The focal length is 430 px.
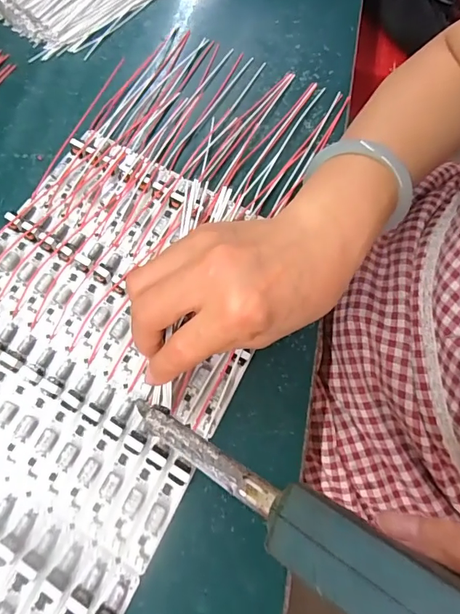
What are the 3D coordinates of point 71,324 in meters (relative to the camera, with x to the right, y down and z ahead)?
(-0.105, 0.009, 0.275)

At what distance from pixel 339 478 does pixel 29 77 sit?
41.4 cm

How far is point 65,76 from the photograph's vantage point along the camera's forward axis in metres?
0.331

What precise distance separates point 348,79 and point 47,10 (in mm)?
277

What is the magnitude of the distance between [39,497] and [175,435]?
0.301ft

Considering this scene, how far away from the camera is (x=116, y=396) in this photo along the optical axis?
0.268 metres

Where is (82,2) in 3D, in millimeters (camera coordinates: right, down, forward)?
(-138, -285, 342)

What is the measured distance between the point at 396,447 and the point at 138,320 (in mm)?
230

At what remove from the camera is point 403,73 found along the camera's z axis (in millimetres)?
317

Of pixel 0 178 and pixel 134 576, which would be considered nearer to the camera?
pixel 134 576

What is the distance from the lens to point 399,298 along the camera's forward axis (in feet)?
1.145

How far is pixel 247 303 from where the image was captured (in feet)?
0.656

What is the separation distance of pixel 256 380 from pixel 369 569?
13.0 centimetres

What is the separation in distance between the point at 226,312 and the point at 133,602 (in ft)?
0.527

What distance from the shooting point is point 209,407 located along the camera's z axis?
27.6 centimetres

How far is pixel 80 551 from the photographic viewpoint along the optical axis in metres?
0.245

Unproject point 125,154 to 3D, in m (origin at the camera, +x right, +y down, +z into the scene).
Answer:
(-0.082, -0.119, 0.305)

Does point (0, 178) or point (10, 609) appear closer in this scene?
point (10, 609)

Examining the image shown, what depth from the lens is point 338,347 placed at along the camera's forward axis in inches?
14.34

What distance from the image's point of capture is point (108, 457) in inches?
10.21
